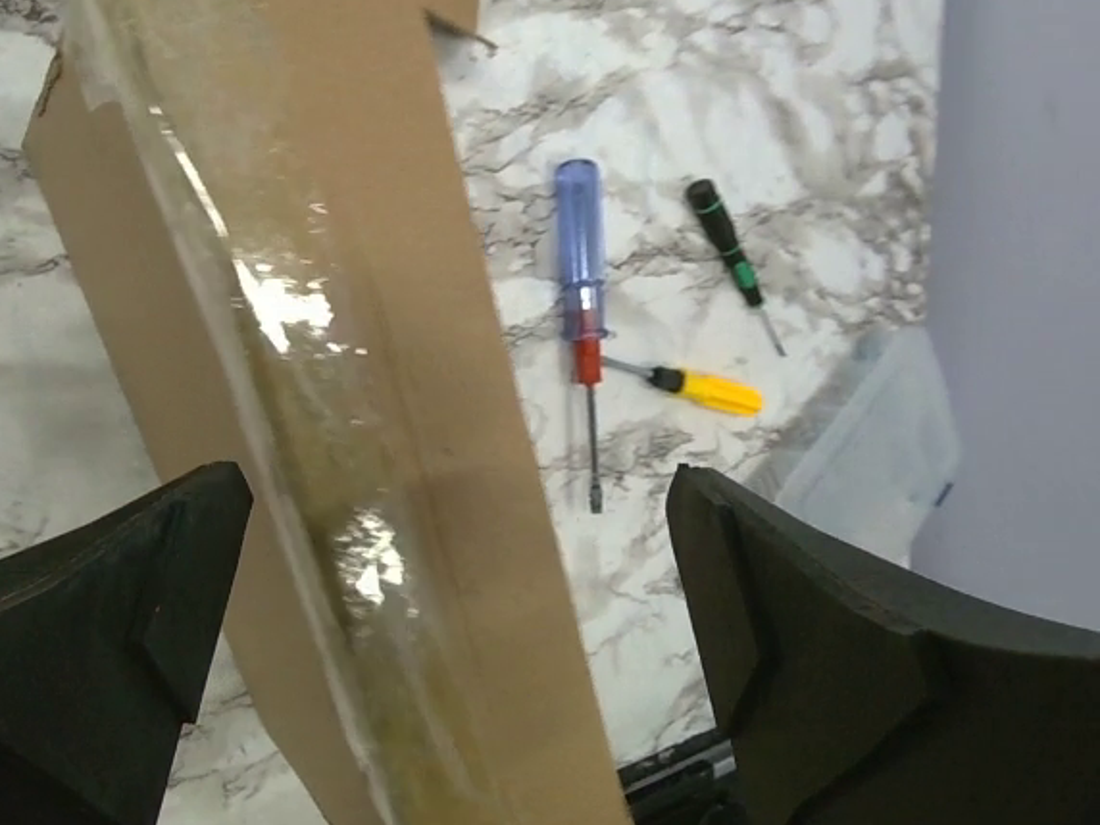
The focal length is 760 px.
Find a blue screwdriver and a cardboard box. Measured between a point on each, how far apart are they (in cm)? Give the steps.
Blue screwdriver: at (575, 177), depth ~ 40.2 cm
Cardboard box: at (350, 91), depth ~ 14.9 cm
Gap across the image ~ 9.0 cm
Depth gap = 40.2 - 14.9 = 25.3 cm
Total distance = sqrt(gap across the image**2 + depth gap**2) = sqrt(9.0**2 + 25.3**2) = 26.9 cm
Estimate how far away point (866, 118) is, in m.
0.577
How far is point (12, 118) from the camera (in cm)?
26.9
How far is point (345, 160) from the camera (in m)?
0.150
